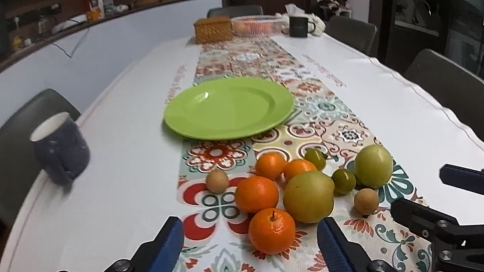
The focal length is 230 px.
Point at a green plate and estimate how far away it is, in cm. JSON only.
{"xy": [239, 107], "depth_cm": 39.2}
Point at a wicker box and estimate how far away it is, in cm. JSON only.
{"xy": [214, 29], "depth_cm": 85.2}
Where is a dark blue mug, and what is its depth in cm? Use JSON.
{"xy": [62, 151], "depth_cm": 25.1}
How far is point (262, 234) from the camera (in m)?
0.181
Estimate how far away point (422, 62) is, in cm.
47.2
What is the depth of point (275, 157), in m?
0.254
